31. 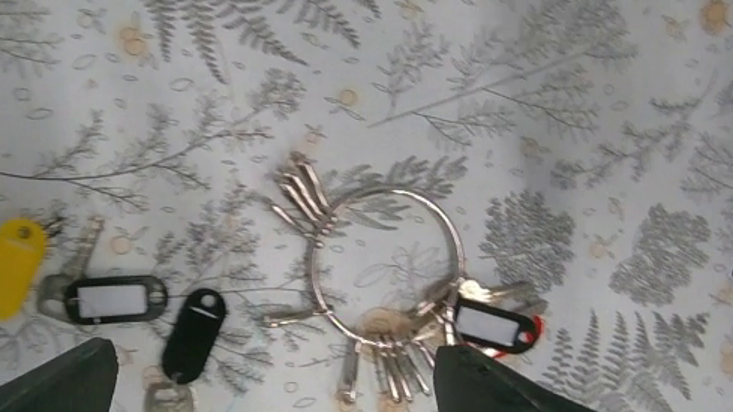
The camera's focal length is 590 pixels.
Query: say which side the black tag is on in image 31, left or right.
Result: Left.
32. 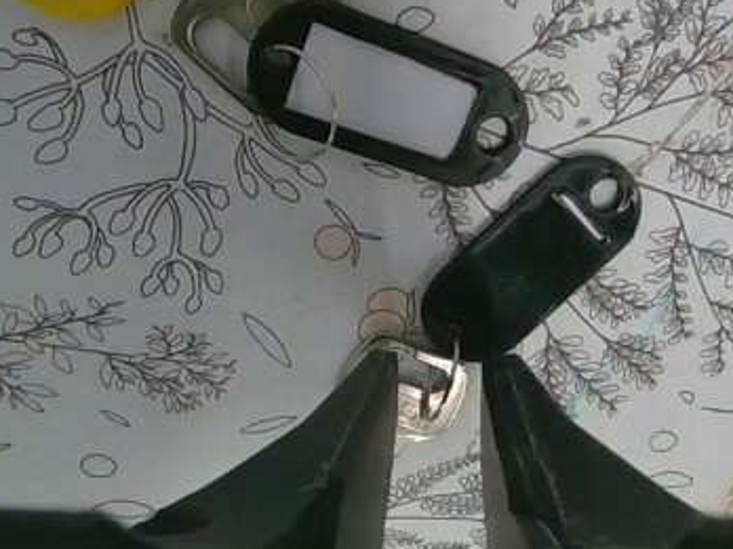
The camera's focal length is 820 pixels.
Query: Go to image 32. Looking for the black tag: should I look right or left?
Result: Right.
